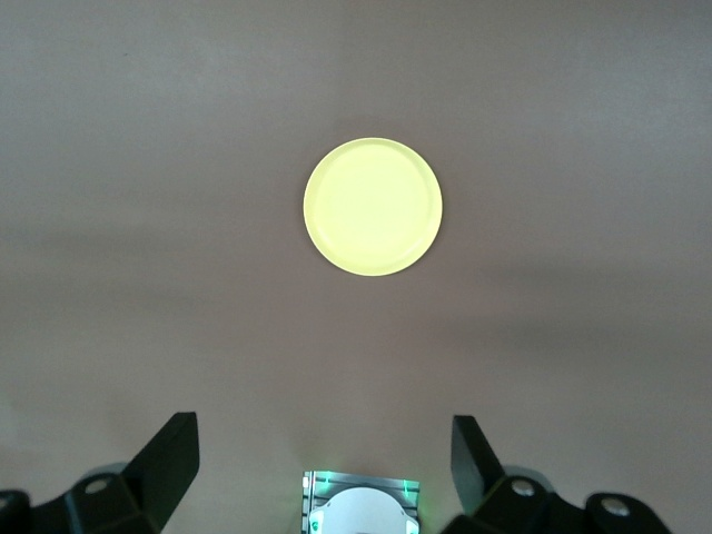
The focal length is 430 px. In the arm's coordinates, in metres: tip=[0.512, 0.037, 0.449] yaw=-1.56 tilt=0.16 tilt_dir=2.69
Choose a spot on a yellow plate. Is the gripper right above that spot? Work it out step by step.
Yellow plate: pixel (372, 195)
Going straight down, the gripper lands at: (370, 230)
Offset right in the image ≈ 0.003 m
Offset up in the image ≈ 0.048 m
Image right, in the arm's axes = (cos(yaw), sin(yaw)) = (cos(-1.56), sin(-1.56)) = (0.011, -1.000)
Image up, in the arm's axes = (-sin(yaw), cos(yaw)) = (1.000, 0.011)
Move = offset right × image right + offset up × image up = 0.003 × (0.011, -1.000) + 0.048 × (1.000, 0.011) = (0.048, -0.002) m
Target = tip + move = (0.512, 0.037) + (0.048, -0.002) = (0.560, 0.035) m
Distance to move = √(0.048² + (-0.002)²) = 0.048 m
Lined up (within 0.02 m)? 0.048 ≥ 0.02, so no
